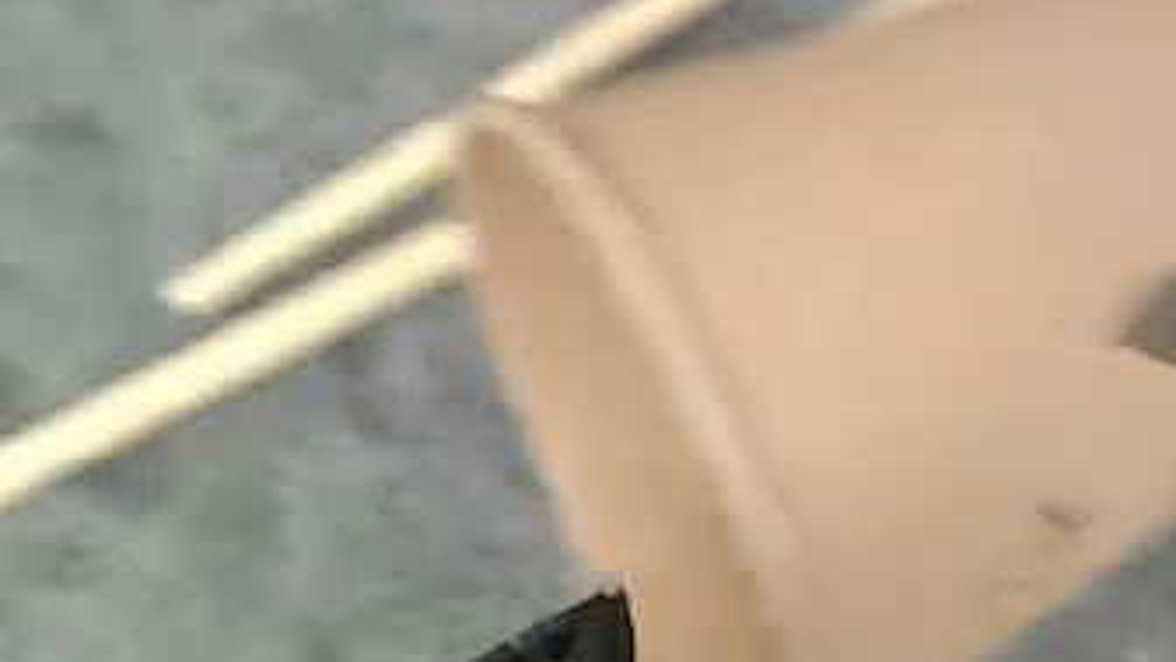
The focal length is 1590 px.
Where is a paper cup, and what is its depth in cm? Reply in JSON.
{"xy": [974, 299], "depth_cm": 13.0}
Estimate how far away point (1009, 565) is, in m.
0.136
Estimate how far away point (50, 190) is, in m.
0.178
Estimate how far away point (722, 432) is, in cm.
12.0
